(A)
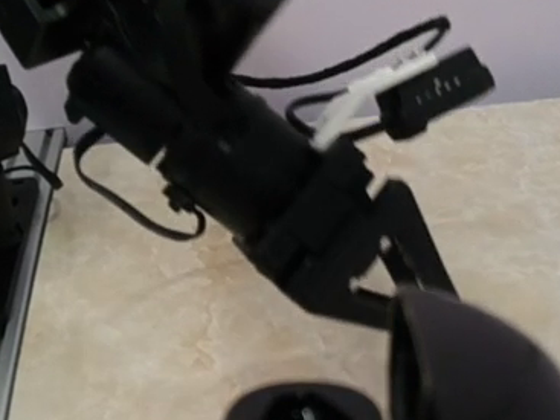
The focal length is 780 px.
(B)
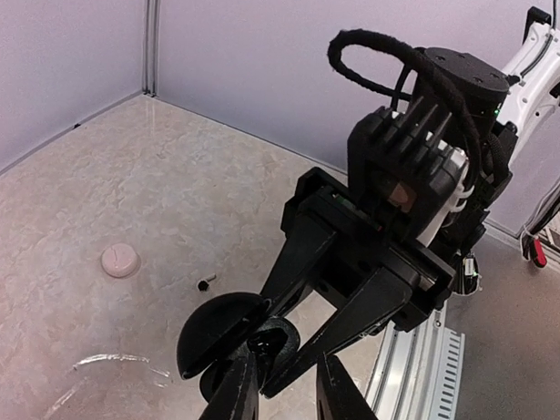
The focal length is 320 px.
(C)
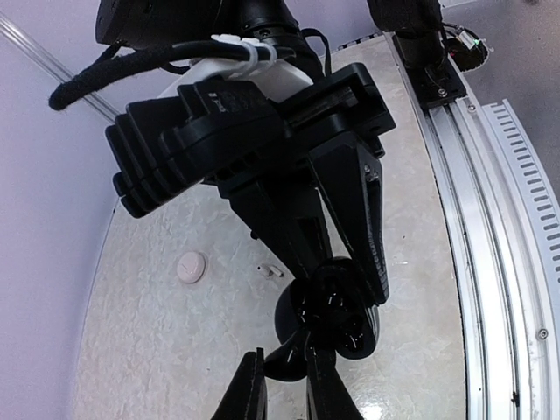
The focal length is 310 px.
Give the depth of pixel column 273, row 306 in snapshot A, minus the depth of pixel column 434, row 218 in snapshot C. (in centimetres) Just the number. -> 22.1
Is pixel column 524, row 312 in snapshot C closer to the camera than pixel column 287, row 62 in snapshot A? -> yes
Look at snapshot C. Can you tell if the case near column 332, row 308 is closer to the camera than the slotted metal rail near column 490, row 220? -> yes
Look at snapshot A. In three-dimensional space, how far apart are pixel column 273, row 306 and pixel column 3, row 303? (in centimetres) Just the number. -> 18.6
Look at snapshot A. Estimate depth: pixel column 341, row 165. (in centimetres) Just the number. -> 31.7
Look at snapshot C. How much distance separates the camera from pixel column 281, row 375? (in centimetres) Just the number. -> 9.7
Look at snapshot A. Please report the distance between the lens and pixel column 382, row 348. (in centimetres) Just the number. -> 47.8
